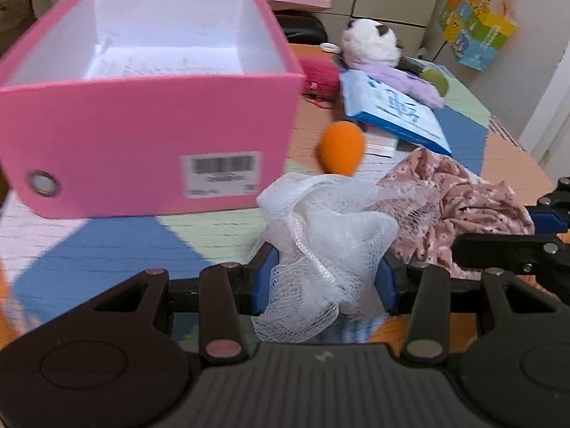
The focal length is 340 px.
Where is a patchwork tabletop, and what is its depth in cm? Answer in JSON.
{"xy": [102, 244], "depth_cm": 19.6}
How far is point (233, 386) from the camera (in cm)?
4.7
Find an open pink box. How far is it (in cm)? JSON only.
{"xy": [143, 125], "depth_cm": 17.5}
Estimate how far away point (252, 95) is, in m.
0.183
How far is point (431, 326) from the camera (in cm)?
6.8
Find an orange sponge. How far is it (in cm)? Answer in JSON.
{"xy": [342, 148], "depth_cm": 28.3}
